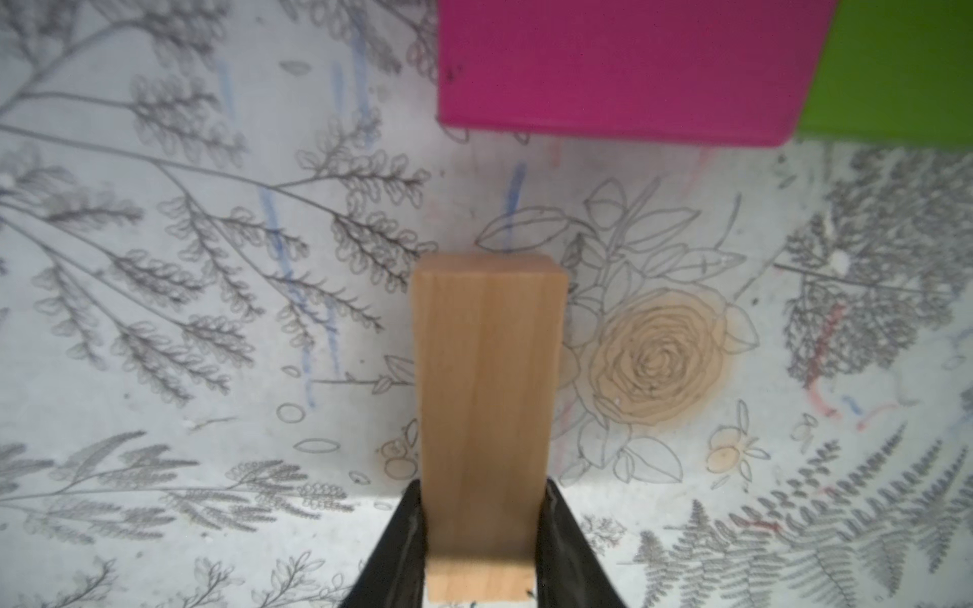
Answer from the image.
In the wrist camera frame, the gripper points at the magenta block at (621,68) by going up.
Along the camera's viewing axis, the magenta block at (621,68) is 54 millimetres out.
For alignment with the magenta block at (621,68), the direction of travel is right.
